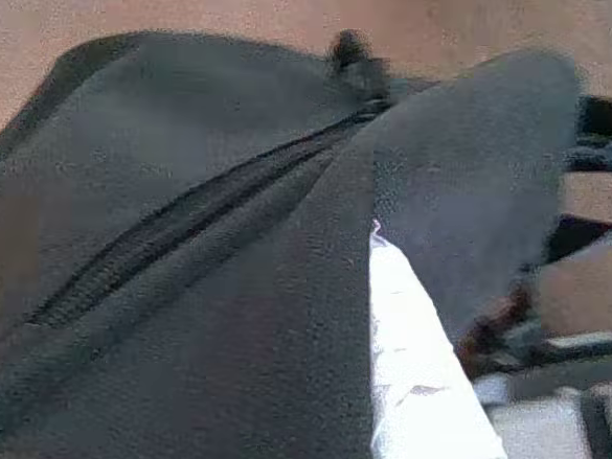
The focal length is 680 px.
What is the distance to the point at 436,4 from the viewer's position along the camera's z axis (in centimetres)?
77.2

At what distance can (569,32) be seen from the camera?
0.821 metres

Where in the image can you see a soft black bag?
[148,314]

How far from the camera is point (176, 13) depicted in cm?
73.6

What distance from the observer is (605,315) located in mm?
823
